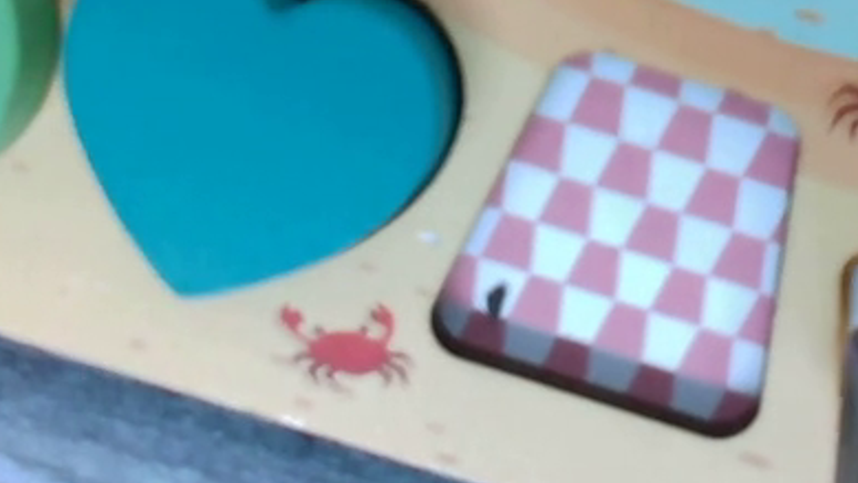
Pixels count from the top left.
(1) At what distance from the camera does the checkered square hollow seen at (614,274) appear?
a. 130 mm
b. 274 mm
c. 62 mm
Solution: a. 130 mm
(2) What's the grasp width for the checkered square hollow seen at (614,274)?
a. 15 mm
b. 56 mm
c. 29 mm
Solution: c. 29 mm
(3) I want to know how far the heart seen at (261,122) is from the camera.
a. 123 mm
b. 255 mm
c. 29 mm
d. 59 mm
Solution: a. 123 mm
